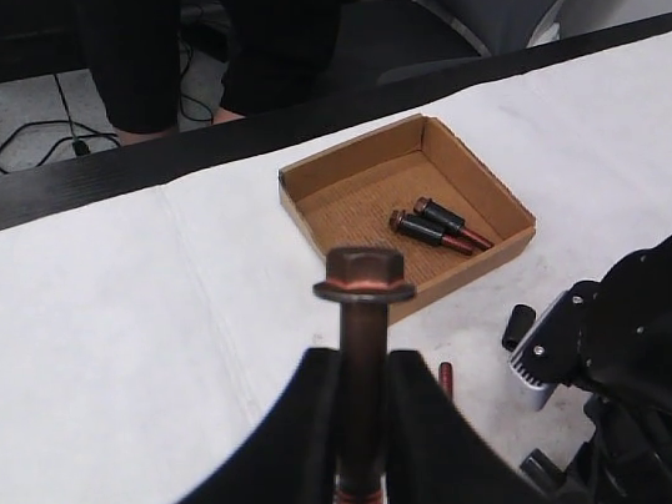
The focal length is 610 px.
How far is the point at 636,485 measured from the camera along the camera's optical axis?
30.5 centimetres

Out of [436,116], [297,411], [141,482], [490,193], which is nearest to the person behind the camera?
[297,411]

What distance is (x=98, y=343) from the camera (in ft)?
1.490

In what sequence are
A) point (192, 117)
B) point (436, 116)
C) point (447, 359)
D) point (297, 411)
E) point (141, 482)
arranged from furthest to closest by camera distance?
point (192, 117) → point (436, 116) → point (447, 359) → point (141, 482) → point (297, 411)

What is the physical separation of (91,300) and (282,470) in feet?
1.429

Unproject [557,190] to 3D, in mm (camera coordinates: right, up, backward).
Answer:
(206, 57, -566)

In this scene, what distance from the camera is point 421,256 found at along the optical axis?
51.1 cm

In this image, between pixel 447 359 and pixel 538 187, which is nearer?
pixel 447 359

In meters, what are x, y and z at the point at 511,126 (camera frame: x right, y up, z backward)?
(0.177, 0.127, -0.613)

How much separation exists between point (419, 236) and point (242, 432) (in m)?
0.209

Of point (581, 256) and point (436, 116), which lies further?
point (436, 116)

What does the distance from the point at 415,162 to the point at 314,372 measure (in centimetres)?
48.8

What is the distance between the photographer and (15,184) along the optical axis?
1.762 feet

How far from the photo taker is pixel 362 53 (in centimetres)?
112.9

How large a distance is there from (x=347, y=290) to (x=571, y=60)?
0.667m

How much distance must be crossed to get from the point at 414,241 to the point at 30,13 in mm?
1491

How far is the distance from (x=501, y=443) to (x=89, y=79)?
64.96 inches

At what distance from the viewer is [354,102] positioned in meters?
0.622

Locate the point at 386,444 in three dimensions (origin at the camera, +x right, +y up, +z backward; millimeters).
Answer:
(9, -34, -111)

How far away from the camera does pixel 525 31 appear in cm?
90.7

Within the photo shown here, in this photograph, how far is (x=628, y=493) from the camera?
0.308 meters

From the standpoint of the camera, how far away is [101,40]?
3.022 feet

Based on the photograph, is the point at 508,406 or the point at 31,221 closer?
the point at 508,406
